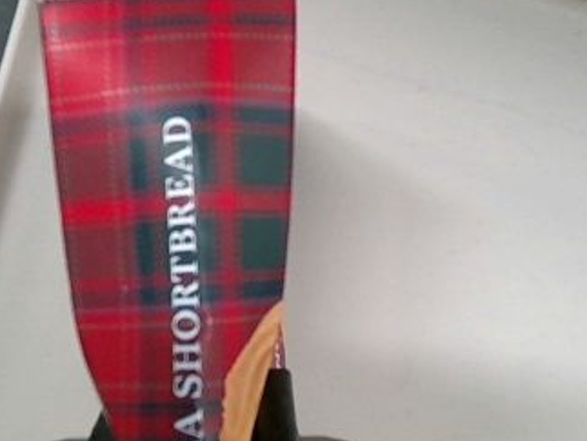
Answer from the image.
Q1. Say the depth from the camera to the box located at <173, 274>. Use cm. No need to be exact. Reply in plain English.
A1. Depth: 11 centimeters.

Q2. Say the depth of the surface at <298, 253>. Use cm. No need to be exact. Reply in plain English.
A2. Depth: 23 centimeters.

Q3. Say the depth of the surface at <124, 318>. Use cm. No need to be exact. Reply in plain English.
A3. Depth: 11 centimeters.

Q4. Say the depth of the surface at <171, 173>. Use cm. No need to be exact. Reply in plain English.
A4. Depth: 10 centimeters.

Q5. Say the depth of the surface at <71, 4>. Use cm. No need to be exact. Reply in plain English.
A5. Depth: 10 centimeters.

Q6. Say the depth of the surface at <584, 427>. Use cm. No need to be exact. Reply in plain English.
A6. Depth: 25 centimeters.

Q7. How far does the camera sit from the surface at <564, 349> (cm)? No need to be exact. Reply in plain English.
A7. Approximately 25 centimeters.

